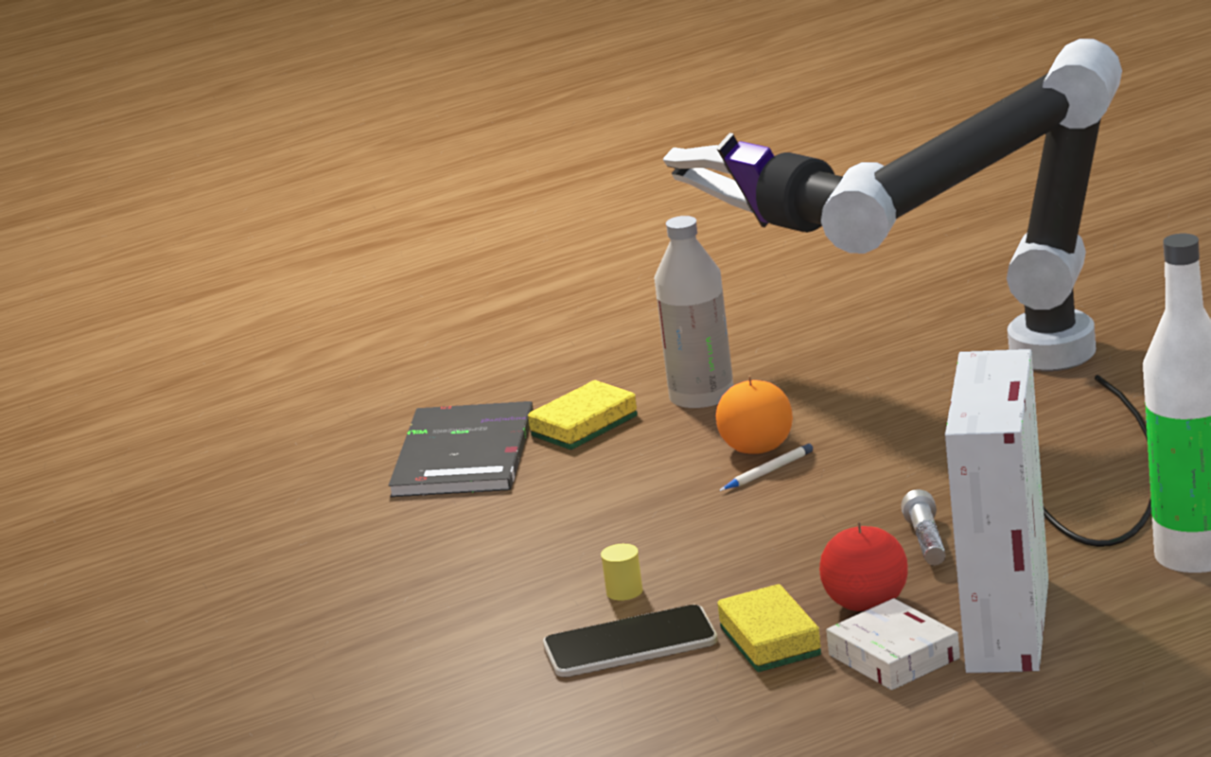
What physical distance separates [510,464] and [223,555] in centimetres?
29.5

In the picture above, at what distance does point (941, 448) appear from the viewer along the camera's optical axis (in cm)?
329.8

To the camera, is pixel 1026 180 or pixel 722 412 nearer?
pixel 722 412

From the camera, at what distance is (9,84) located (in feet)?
15.26

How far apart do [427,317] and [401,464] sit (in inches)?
15.44

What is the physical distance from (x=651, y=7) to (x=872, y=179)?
4.563 ft

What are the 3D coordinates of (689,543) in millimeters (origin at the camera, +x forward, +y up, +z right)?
(3182, -153, 78)

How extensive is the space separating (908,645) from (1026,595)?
0.11 meters

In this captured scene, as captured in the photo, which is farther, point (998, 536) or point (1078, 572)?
point (1078, 572)

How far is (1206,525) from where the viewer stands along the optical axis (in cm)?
299.6

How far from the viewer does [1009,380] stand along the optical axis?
2889mm

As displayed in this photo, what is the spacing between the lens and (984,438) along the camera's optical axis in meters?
2.81

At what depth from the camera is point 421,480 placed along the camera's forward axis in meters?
3.34

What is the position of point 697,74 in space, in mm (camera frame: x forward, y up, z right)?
(4357, 386, 117)

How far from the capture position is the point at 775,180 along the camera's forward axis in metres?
3.34

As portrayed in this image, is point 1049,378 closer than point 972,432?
No

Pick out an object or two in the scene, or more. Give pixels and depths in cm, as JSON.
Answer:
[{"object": "bolt", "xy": [924, 524], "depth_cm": 310.6}, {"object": "pen", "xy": [769, 466], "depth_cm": 329.2}]

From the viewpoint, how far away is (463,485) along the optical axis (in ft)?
10.94
